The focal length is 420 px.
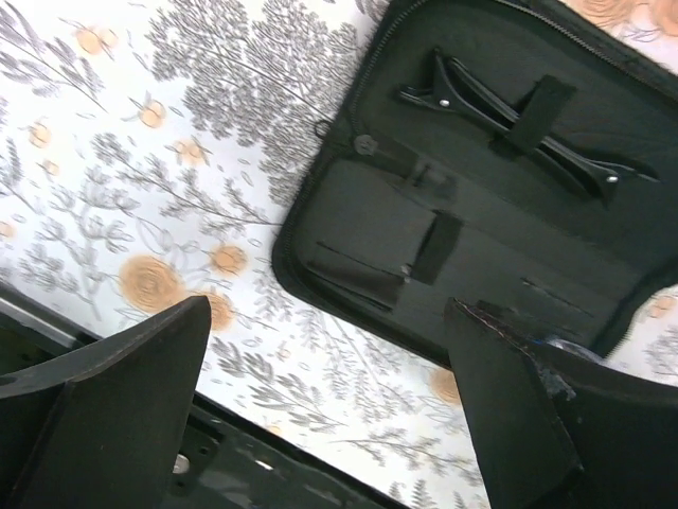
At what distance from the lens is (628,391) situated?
0.069 m

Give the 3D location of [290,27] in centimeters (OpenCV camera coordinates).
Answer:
(-2.1, -12.1, 21.5)

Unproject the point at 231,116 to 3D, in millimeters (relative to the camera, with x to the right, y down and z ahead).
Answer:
(-55, -79, 231)

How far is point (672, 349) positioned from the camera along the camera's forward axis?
0.267 meters

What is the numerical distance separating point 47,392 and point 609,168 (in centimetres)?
26.7

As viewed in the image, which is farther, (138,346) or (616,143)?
(616,143)

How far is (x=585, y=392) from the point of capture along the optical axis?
0.225 ft

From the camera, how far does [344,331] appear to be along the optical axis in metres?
0.273

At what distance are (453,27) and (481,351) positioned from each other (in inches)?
6.67

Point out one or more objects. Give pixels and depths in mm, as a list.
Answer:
- pouch [371,223]: 248 mm
- slim black clip [519,121]: 219 mm

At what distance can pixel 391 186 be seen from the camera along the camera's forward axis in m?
0.240

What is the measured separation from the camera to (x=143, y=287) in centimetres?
26.8

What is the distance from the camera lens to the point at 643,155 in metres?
0.226

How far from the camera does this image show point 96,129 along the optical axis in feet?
0.777

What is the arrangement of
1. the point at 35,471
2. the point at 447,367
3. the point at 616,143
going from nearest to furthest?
the point at 35,471 < the point at 616,143 < the point at 447,367

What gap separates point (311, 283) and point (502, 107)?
14.1cm

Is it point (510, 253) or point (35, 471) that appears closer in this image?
point (35, 471)

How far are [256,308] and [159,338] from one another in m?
0.164
